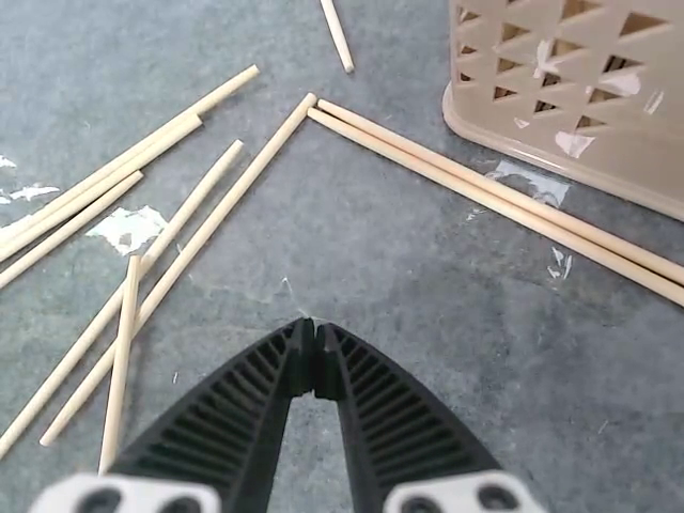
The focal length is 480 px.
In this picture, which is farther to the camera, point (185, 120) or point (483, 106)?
point (185, 120)

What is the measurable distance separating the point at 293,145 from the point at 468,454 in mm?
174

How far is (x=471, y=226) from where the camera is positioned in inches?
7.84

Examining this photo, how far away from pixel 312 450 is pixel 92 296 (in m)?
0.13

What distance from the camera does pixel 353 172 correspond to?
21.8 centimetres

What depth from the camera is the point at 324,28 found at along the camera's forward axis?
245 millimetres

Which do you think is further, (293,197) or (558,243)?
(293,197)

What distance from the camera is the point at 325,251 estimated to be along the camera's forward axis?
0.21 m

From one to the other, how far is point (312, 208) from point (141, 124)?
0.352ft

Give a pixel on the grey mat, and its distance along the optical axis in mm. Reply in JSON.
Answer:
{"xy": [428, 322], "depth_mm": 192}

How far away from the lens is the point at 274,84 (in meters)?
0.24

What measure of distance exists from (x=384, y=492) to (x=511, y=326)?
0.12 m

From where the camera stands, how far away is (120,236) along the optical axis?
0.23 m

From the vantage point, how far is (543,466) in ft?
0.56

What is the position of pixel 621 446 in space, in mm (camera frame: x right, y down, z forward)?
(97, 67, 166)

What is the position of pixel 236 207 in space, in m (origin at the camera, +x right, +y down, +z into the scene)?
(-0.047, -0.020, 0.226)

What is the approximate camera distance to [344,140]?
0.22m
